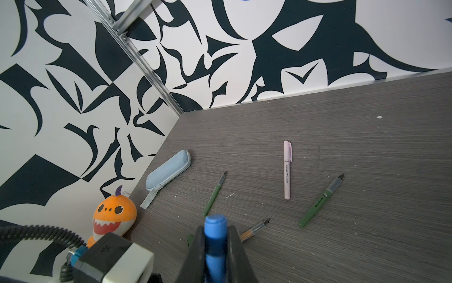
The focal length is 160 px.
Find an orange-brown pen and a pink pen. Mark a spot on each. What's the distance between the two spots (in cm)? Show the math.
Orange-brown pen: at (259, 226), depth ≈ 31.4 cm
Pink pen: at (288, 145), depth ≈ 38.6 cm
Gap in the image plane ≈ 17.2 cm
Depth gap = 38.6 − 31.4 = 7.2 cm
Distance = √(gap in the image plane² + depth gap²) = √(17.2² + 7.2²) = 18.6 cm
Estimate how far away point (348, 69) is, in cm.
41.3
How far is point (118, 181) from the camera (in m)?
0.649
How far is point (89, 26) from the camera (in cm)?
55.8
